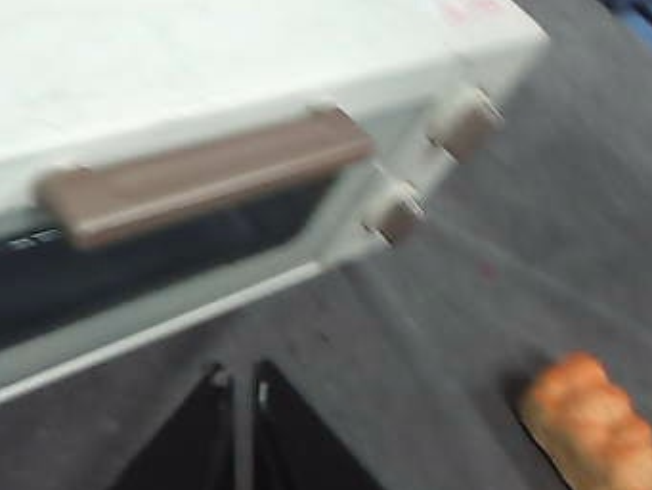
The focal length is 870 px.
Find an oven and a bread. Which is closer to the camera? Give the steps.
Oven: at (60, 87), depth ≈ 28.4 cm
Bread: at (610, 448), depth ≈ 48.4 cm
Compare the depths: 28.4 < 48.4
Closer to the camera: oven
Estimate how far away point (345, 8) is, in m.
0.380
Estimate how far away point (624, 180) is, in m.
0.764
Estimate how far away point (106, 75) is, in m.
0.295
